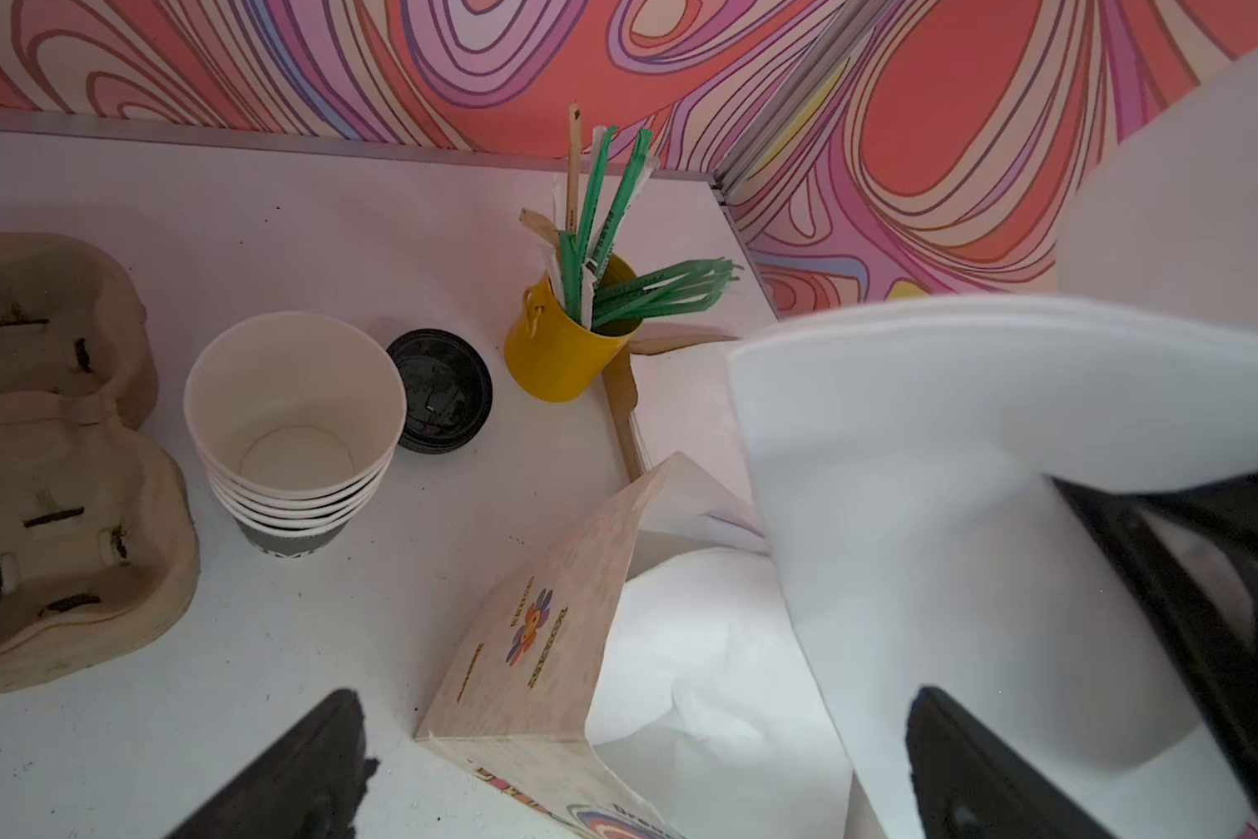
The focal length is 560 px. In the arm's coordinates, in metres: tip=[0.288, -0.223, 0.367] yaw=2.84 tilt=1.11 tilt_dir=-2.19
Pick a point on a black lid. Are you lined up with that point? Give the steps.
Black lid: pixel (444, 375)
Going straight down, the gripper lands at: (339, 764)
Gap right in the picture ≈ 0.012 m
Gap up in the picture ≈ 0.260 m
Picture right, in the arm's axes = (cos(yaw), sin(yaw)) = (cos(2.84), sin(2.84)) = (-0.955, 0.297)
Picture up, in the arm's axes = (-sin(yaw), cos(yaw)) = (-0.297, -0.955)
Move = gap right * picture right + gap up * picture up = 0.012 * (-0.955, 0.297) + 0.260 * (-0.297, -0.955) = (-0.089, -0.245) m
Goal = tip + move = (0.288, -0.223) + (-0.089, -0.245) = (0.199, -0.468) m
Distance to move = sqrt((-0.089)^2 + (-0.245)^2) = 0.261 m
Lined up (within 0.02 m)? 0.261 >= 0.02, so no
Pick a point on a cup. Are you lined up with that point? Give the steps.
Cup: pixel (556, 354)
Going straight down, the gripper lands at: (339, 764)
Gap right in the picture ≈ 0.093 m
Gap up in the picture ≈ 0.286 m
Picture right, in the arm's axes = (cos(yaw), sin(yaw)) = (cos(2.84), sin(2.84)) = (-0.955, 0.297)
Picture up, in the arm's axes = (-sin(yaw), cos(yaw)) = (-0.297, -0.955)
Move = gap right * picture right + gap up * picture up = 0.093 * (-0.955, 0.297) + 0.286 * (-0.297, -0.955) = (-0.174, -0.246) m
Goal = tip + move = (0.288, -0.223) + (-0.174, -0.246) = (0.114, -0.469) m
Distance to move = sqrt((-0.174)^2 + (-0.246)^2) = 0.301 m
Lined up (within 0.02 m)? 0.301 >= 0.02, so no
